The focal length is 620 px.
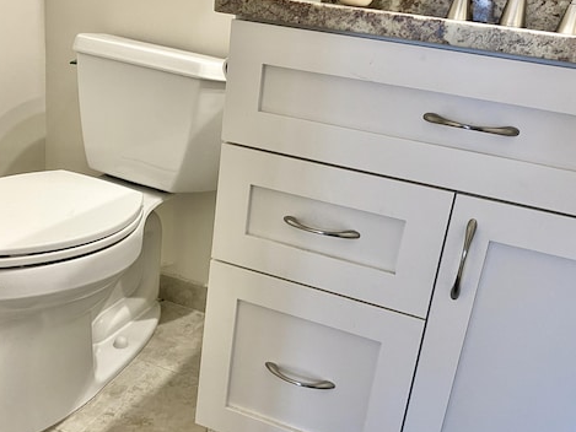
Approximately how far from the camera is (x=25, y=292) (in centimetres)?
111

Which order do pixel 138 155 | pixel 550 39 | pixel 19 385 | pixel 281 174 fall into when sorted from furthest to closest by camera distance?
pixel 138 155 → pixel 19 385 → pixel 281 174 → pixel 550 39

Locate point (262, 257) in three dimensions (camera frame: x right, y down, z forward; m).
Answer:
(-0.05, 0.07, 1.08)

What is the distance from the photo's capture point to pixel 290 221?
3.42ft

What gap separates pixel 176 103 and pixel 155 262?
0.49 metres

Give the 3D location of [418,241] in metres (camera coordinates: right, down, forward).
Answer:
(0.20, 0.04, 0.97)

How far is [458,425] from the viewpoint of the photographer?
1.05 metres

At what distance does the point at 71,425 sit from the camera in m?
1.33

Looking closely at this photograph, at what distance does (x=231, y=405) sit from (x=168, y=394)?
0.30 meters

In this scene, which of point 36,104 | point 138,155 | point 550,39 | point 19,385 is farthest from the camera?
point 36,104

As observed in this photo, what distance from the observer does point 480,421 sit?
1032 millimetres

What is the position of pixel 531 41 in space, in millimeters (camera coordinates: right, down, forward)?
(326, -235, 831)

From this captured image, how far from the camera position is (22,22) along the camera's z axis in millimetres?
1672

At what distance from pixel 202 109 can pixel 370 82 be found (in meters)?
0.59

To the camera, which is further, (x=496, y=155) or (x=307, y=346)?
(x=307, y=346)

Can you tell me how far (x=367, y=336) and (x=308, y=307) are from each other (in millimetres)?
112

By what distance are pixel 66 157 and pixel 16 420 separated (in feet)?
2.76

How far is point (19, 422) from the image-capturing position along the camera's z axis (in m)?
1.26

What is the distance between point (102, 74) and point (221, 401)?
0.81 meters

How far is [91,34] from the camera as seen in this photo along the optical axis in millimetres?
1502

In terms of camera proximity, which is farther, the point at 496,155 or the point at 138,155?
the point at 138,155

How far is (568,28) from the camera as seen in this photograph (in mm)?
1166

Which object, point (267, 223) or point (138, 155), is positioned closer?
point (267, 223)
